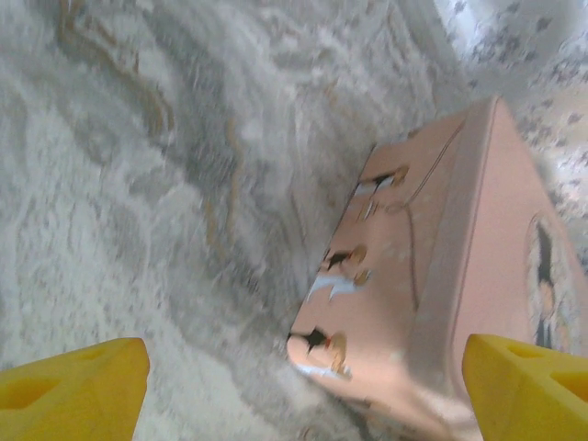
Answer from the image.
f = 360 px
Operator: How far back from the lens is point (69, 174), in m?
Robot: 0.128 meters or so.
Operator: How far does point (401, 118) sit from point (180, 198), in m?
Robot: Roughly 0.216 meters.
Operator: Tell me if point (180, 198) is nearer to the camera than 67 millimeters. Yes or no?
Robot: no
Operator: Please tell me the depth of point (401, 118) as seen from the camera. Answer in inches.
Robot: Looks like 11.9 inches.
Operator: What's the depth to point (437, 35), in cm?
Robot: Maybe 38.8 centimeters.
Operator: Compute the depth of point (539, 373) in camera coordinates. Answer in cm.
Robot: It's 6.7 centimeters away.
